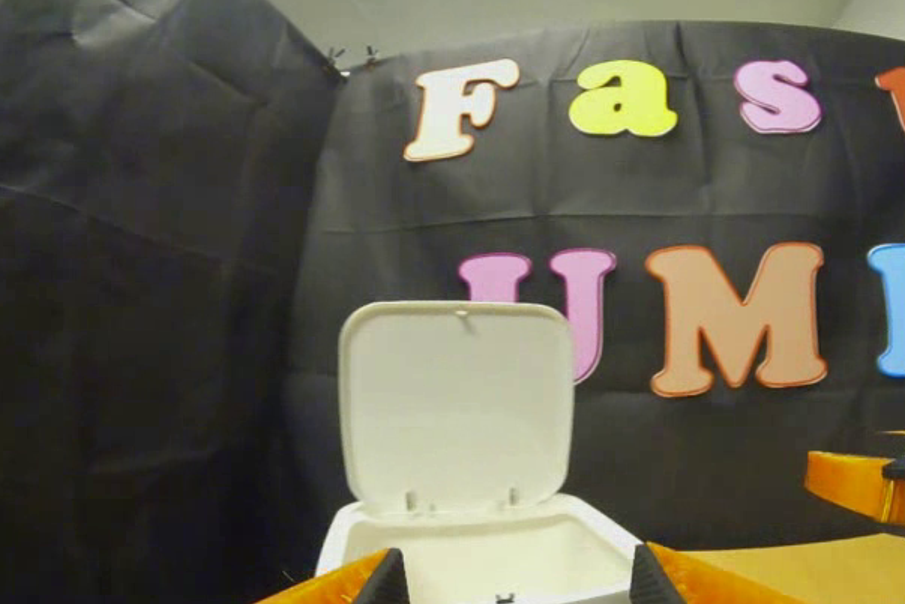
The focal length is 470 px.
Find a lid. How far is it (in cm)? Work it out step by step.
Pixel: (455, 368)
Edges: (341, 410), (572, 404)
Size in the image = √((572 - 341)² + (410 - 404)²) = 231 px
Real size ≈ 20.0 cm
Depth = focal length · real size / size in the image = 470 · 20.0 / 231 = 40.7 cm
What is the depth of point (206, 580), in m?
0.577
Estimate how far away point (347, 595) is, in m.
0.109
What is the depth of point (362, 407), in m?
0.377
